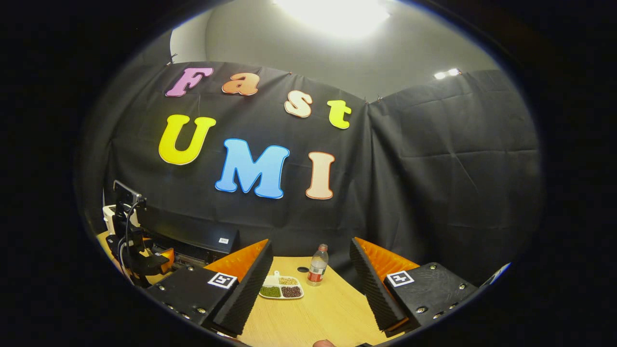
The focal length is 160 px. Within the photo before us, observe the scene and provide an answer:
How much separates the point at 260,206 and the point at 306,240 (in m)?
0.32

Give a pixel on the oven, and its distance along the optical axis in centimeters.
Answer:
(192, 236), 33.7 centimeters

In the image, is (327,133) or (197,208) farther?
(327,133)

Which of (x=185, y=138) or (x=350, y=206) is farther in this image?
(x=350, y=206)

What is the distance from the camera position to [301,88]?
92.5 cm

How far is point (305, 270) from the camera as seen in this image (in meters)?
0.55

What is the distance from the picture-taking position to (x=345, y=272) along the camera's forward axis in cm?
75.7

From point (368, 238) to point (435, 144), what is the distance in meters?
0.76

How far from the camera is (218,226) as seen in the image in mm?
498

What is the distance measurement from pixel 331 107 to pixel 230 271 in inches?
44.40

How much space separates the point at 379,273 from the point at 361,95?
5.434 ft

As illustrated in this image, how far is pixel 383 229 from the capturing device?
2.551 feet

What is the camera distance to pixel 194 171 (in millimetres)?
604

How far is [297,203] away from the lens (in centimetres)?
78.5

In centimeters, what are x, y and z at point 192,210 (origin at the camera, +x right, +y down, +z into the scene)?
(-56.9, 18.5, 57.7)

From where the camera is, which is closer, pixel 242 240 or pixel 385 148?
pixel 242 240

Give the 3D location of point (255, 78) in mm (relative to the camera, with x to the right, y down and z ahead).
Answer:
(-361, -731, 782)

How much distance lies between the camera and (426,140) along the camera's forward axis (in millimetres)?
720
